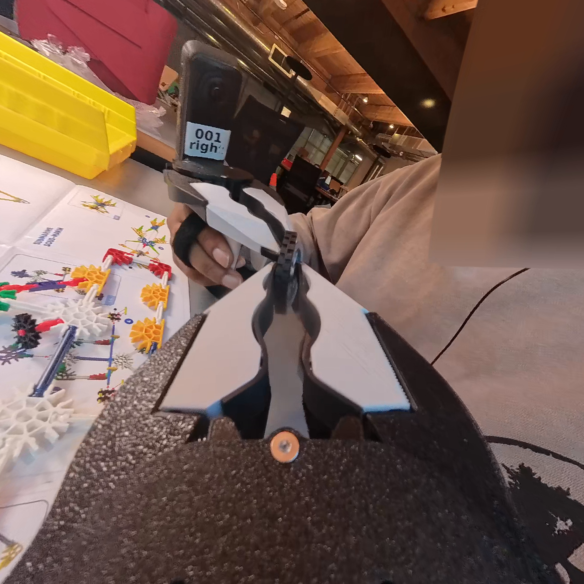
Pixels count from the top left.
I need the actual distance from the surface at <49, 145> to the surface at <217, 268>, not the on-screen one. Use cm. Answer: ~35.7 centimetres
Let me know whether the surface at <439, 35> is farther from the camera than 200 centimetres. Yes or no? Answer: yes
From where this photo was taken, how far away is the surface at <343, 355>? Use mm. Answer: ~79 millimetres
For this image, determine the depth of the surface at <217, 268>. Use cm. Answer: ~19.7 centimetres
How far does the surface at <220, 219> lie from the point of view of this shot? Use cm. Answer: ~16.5 centimetres
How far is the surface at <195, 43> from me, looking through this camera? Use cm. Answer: ~18.0 centimetres
